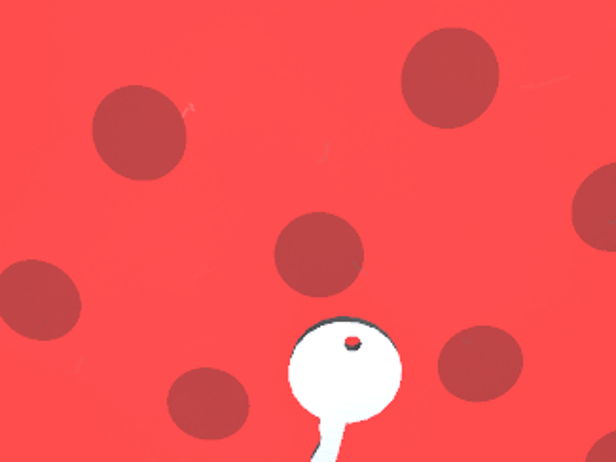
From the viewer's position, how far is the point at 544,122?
0.412ft

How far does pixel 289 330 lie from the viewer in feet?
0.46

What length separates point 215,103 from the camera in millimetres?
127

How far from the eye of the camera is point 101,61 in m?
0.12

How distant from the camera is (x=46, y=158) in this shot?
13.1 cm

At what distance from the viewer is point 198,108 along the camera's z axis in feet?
0.42

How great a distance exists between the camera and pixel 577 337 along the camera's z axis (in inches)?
5.43

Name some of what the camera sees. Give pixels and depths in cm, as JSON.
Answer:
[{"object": "key", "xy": [342, 383], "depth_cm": 13.9}]

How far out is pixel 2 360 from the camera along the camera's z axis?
143 mm
